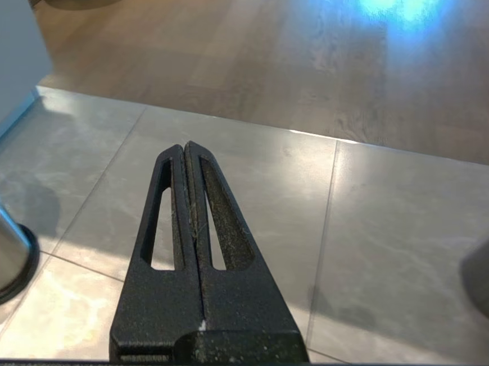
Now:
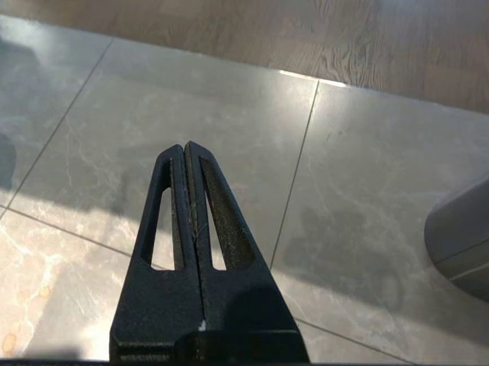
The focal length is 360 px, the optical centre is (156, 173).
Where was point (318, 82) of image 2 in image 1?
[337, 141]
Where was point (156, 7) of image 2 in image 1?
[185, 80]
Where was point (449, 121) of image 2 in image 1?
[465, 174]
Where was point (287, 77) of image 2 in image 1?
[308, 137]
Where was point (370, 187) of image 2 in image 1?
[400, 234]
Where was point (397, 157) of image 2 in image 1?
[421, 206]
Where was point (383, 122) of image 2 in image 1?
[403, 175]
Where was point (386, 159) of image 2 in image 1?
[411, 208]
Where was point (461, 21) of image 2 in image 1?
[460, 90]
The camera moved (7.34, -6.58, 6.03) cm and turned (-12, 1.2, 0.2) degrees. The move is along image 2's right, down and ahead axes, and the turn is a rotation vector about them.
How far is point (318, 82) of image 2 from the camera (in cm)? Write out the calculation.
Same point in image 1: (337, 141)
Lens distortion: small
With the camera's turn undone = (337, 141) rotated by (12, -1.2, -0.2) degrees = (335, 63)
Parallax in y = 63 - 82 = -19 px
Pixels from centre = 63 - 173 = -110 px
Depth = (focal length × move down - pixels from centre × move ahead) / parallax = (360 × (-6.58) - (-110) × 6.03) / (-19) = (-2368.8 - (-663.3)) / (-19) = -1705.5 / (-19) = 89.8 cm
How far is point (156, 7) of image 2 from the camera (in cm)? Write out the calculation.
Same point in image 1: (185, 80)
Lens distortion: small
With the camera's turn undone = (185, 80) rotated by (12, -1.2, -0.2) degrees = (179, -6)
Parallax in x = 179 - 156 = 23 px
Pixels from centre = 179 - 156 = 23 px
Depth = (focal length × move right - pixels from centre × move ahead) / parallax = (360 × 7.34 - 23 × 6.03) / 23 = (2642.4 - 138.69) / 23 = 2503.71 / 23 = 108.9 cm
